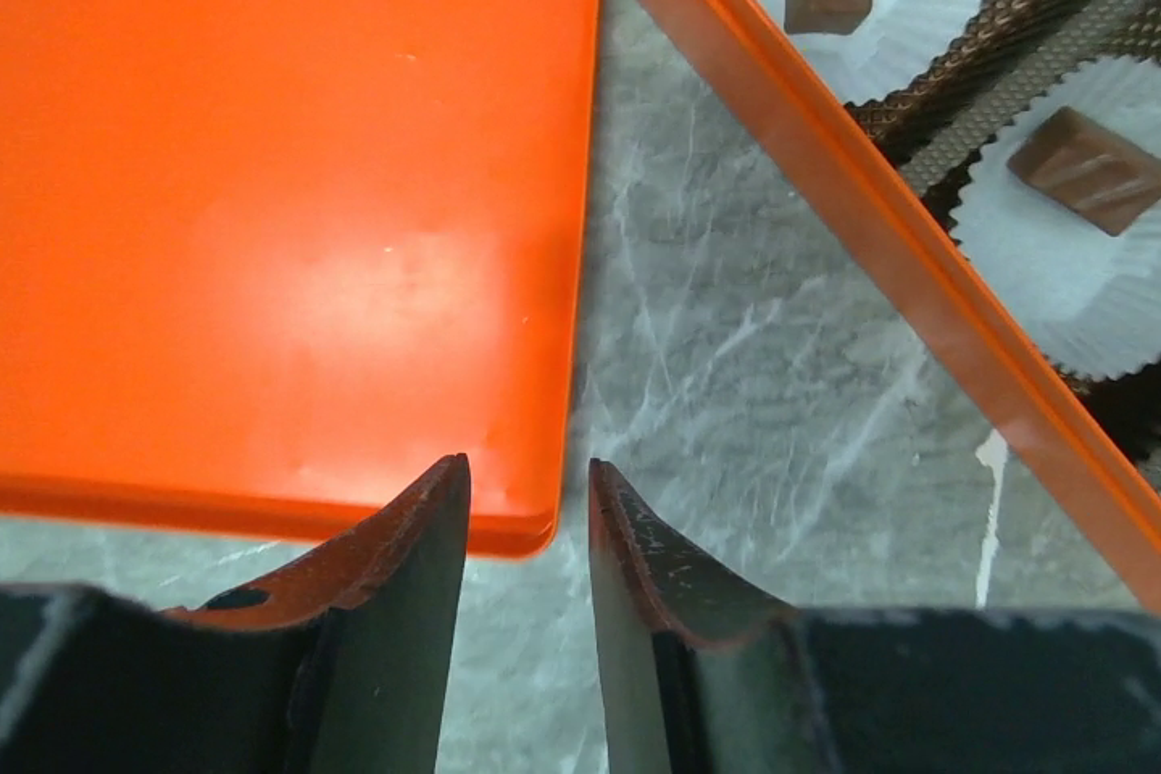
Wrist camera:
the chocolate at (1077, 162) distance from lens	19 centimeters
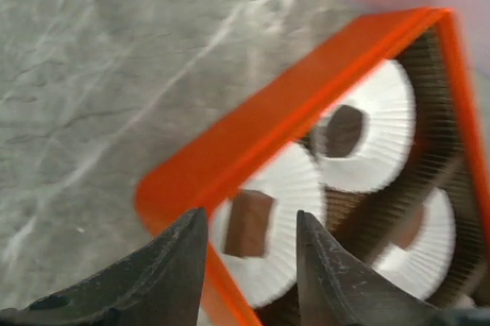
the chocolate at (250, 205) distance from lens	24 centimeters
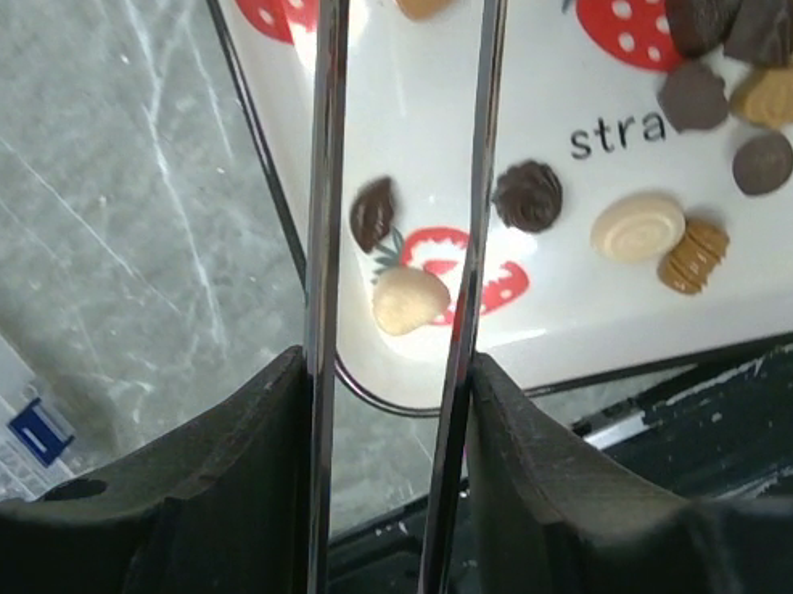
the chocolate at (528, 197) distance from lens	28 centimeters
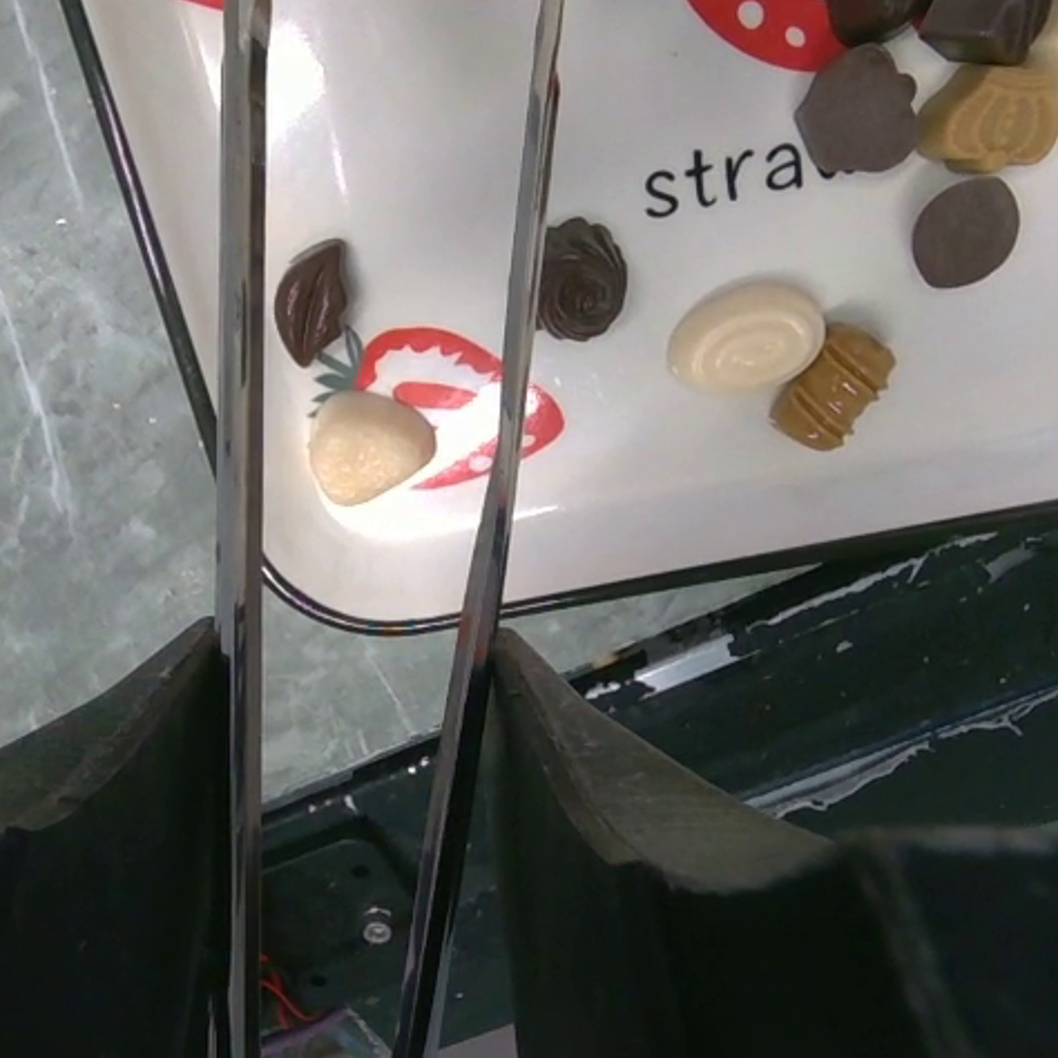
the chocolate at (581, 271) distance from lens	23 centimeters
